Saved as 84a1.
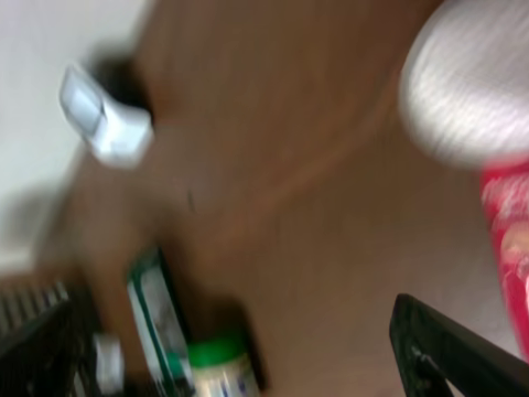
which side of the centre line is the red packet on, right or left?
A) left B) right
B

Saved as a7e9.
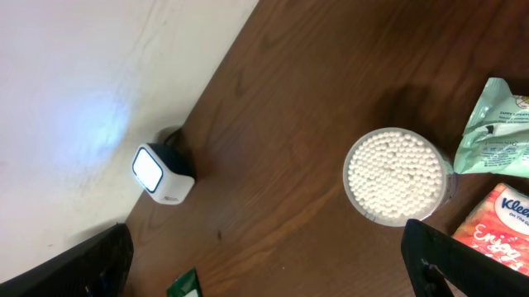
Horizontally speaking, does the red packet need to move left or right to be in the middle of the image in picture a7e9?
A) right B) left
B

